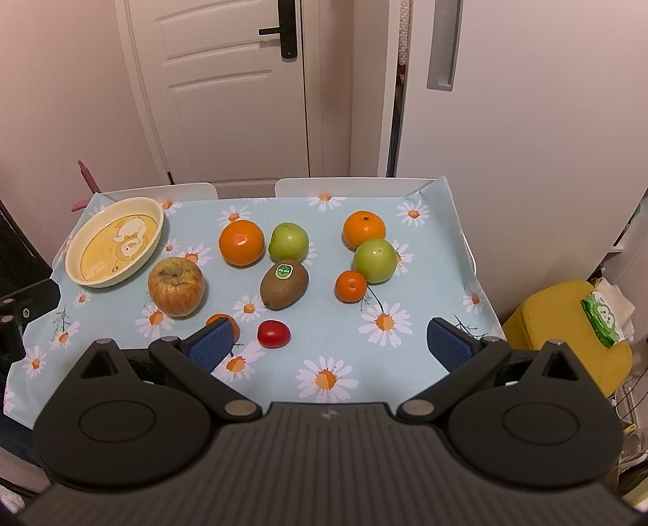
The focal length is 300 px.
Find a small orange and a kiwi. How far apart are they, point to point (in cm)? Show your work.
Small orange: at (241, 243), depth ≈ 37.6 cm
Kiwi: at (284, 283), depth ≈ 33.9 cm
Offset in the image plane ≈ 7.6 cm
Depth offset = 37.6 - 33.9 = 3.7 cm
Straight-line distance = √(offset in the image plane² + depth offset²) = √(7.6² + 3.7²) = 8.5 cm
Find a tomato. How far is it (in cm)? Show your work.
Pixel: (273, 335)
Opposite edges: (257, 334), (290, 334)
Span in pixels = 290 - 257 = 33 px
True span ≈ 3.6 cm
Depth = focal length × true span / span in pixels = 300 × 3.6 / 33 = 32.7 cm
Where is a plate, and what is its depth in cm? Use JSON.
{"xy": [111, 247], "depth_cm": 42.2}
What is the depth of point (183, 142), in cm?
131.3
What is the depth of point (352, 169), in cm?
129.1
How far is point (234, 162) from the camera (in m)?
1.42
